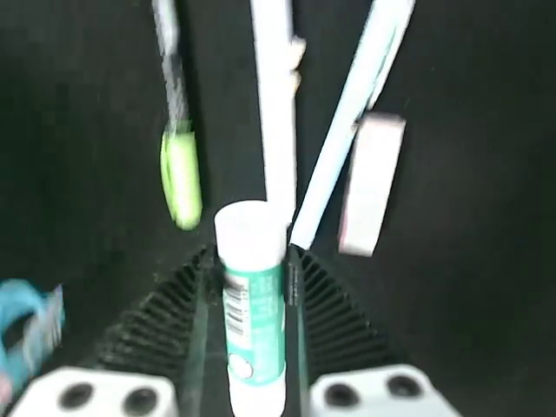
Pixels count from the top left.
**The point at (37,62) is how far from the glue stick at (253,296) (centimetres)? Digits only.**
13.4

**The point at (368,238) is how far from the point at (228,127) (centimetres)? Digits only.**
7.9

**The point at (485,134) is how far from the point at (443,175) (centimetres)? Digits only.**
2.4

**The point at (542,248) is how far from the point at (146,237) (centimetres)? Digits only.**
19.6

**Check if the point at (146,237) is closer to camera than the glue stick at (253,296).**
no

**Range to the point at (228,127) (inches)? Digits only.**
6.8

